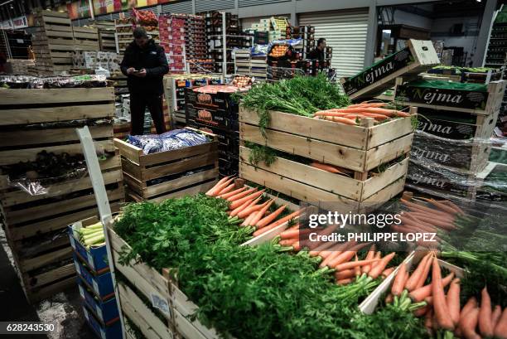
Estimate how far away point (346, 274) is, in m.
1.919
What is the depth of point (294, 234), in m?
2.211
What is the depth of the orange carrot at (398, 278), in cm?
176.5
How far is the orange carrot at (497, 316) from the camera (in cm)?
154.3
